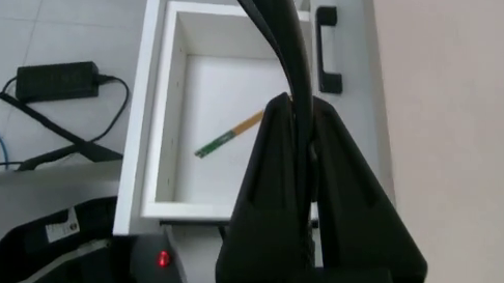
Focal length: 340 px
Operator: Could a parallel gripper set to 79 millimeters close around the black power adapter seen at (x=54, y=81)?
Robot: No
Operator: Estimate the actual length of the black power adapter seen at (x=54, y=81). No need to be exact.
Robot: 22 centimeters
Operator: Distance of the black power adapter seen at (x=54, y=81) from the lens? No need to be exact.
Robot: 95 centimeters
